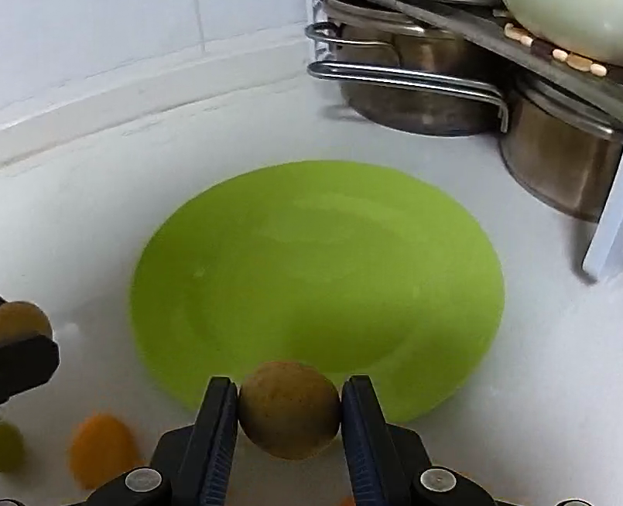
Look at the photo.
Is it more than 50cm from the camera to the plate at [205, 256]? Nope
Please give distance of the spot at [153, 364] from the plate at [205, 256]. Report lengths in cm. Roughly 9.2cm
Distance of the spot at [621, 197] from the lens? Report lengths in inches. Roughly 8.7in
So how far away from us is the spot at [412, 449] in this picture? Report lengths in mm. Roughly 86mm
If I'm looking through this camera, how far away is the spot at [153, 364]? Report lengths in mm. Roughly 230mm
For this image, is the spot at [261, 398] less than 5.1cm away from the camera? Nope
